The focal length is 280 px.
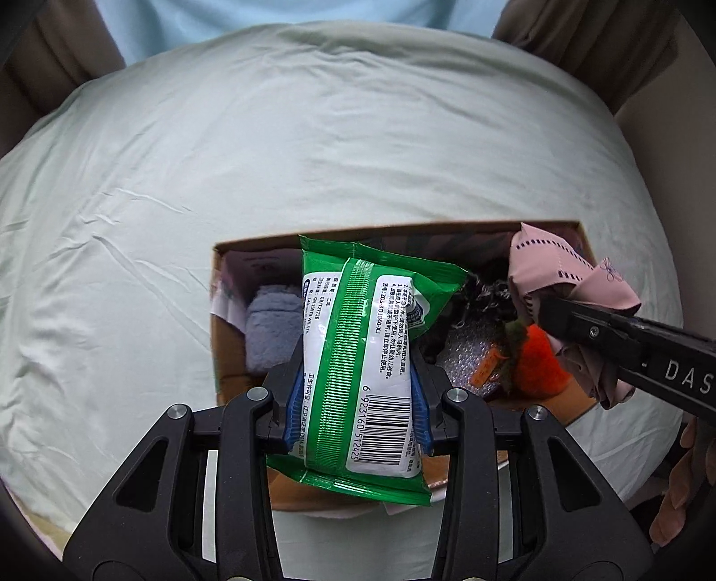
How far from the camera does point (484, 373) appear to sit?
8.02 inches

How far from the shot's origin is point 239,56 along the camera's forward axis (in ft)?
1.14

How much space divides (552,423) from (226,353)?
0.516 feet

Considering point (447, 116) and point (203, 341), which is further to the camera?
point (447, 116)

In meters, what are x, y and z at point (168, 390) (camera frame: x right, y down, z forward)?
(-0.180, 0.106, 0.199)

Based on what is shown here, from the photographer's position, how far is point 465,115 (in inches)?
13.17

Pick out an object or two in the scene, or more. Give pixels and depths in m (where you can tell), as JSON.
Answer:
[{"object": "pale green sheet", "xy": [313, 133], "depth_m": 0.297}, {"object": "wall", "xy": [671, 111]}, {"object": "open cardboard box", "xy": [251, 243], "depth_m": 0.157}]

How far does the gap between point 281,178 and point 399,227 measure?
168mm

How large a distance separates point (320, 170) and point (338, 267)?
21.5 cm

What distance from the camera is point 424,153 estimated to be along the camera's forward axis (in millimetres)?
302

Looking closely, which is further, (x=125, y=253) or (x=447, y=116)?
(x=447, y=116)

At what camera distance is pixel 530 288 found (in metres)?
0.12

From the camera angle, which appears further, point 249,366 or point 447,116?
point 447,116

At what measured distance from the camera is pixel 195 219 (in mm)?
251

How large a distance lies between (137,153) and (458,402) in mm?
459

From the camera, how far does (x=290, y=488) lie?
0.13 meters

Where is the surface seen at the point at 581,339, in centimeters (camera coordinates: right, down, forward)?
(9.8, 2.7, 9.0)

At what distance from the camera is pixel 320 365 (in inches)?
3.27
